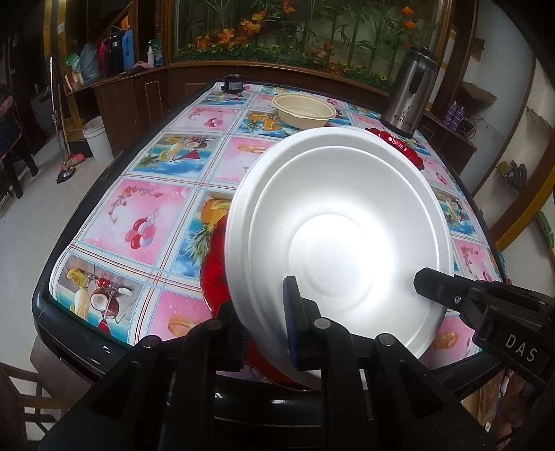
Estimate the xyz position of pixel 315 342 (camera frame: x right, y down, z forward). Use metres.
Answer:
(0.019, 0.044, 0.072)

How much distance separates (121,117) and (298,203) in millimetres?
1732

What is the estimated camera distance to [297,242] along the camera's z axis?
0.145 m

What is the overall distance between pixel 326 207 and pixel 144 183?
0.879 ft

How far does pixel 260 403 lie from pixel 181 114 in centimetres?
55.5

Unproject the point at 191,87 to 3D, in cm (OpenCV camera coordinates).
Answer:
(-51.7, -96.1, 117.4)

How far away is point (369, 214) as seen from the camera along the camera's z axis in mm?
152

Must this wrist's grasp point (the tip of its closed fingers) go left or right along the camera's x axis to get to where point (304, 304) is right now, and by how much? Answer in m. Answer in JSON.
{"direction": "right", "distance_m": 0.018}

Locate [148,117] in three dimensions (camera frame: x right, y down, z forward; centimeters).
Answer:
(-87.5, -80.9, 125.4)

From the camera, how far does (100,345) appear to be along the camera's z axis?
0.136 meters

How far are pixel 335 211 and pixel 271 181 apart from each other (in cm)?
6.5

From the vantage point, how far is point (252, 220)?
10.1 centimetres

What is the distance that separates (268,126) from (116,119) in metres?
1.528

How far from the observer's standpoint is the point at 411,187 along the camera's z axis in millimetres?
126

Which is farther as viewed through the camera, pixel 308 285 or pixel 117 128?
pixel 117 128

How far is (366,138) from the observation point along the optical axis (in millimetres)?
118

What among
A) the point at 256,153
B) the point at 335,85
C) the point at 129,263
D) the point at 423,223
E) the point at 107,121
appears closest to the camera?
the point at 423,223

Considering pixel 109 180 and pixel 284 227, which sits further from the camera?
pixel 109 180

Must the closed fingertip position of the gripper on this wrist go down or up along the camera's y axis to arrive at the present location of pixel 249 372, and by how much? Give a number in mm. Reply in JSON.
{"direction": "down", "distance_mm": 91}

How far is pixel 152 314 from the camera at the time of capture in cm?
17.1

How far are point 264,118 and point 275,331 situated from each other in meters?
0.462

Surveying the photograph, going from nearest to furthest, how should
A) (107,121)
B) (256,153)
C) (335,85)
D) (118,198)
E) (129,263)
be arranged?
(129,263), (118,198), (256,153), (335,85), (107,121)

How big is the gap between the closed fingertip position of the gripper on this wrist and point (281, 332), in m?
0.039

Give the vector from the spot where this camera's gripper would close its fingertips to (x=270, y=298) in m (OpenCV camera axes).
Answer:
(0.002, 0.002, -0.024)

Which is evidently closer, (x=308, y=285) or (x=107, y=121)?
(x=308, y=285)

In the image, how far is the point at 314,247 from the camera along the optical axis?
14.8 cm

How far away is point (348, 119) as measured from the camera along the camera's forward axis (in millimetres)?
520
